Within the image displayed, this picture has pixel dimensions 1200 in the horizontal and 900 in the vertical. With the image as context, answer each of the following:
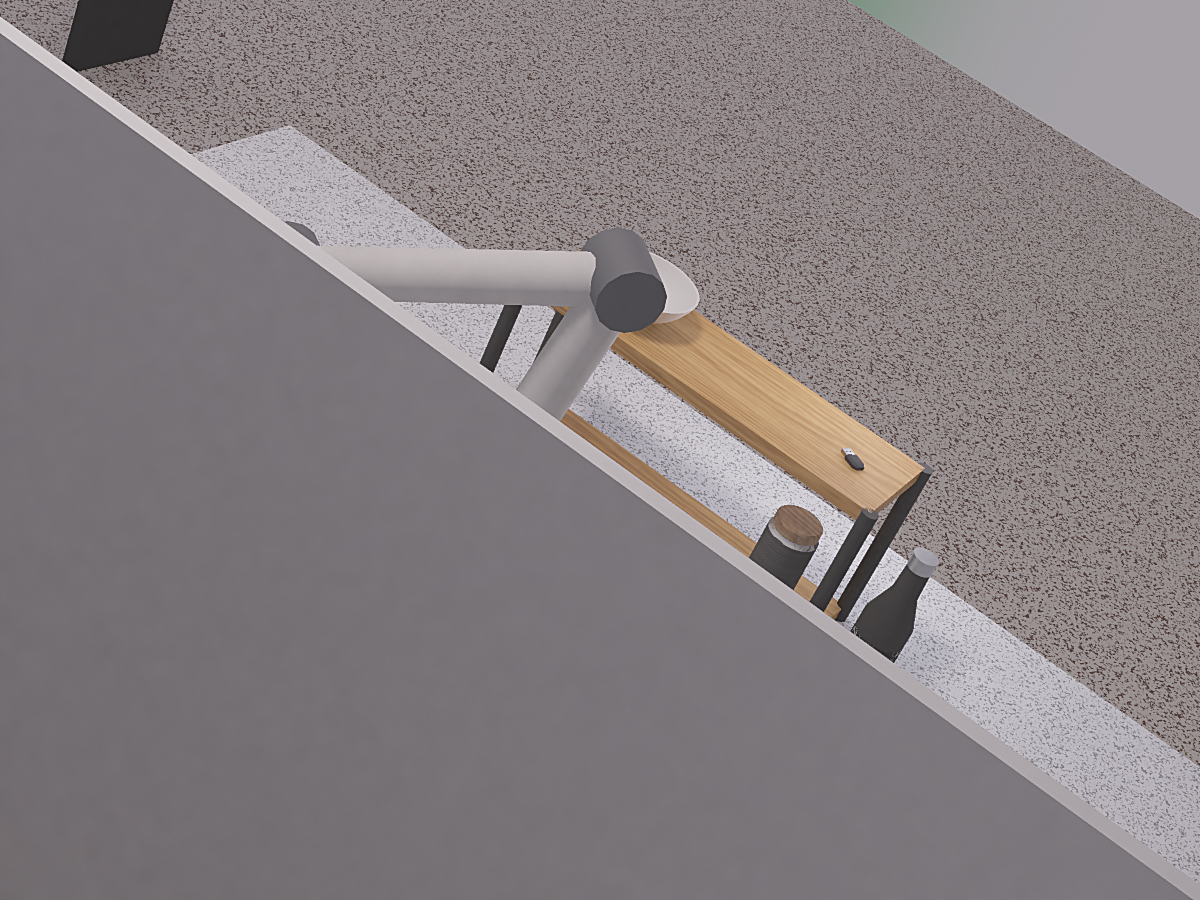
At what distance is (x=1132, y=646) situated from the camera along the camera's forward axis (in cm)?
434.7

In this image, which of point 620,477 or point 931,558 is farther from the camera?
point 931,558

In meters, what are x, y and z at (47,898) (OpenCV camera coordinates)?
(-0.545, 0.442, 2.116)

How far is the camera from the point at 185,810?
1.970 meters

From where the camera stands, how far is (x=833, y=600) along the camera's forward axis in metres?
2.592

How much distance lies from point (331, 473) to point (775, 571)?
2.733 feet

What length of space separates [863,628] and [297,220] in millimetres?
987

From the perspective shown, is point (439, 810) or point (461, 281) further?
point (461, 281)

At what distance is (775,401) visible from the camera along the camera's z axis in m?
2.470

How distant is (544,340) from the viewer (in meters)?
2.686

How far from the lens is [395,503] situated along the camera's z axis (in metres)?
1.723

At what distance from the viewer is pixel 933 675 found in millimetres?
2579

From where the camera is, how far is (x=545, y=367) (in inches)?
92.31

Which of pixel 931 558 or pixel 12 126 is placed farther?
pixel 931 558

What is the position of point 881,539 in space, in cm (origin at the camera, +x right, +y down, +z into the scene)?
(33.1, 10.5, 252.6)

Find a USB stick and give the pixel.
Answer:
(852,459)

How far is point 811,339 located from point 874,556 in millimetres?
2375

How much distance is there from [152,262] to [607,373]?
1139 millimetres
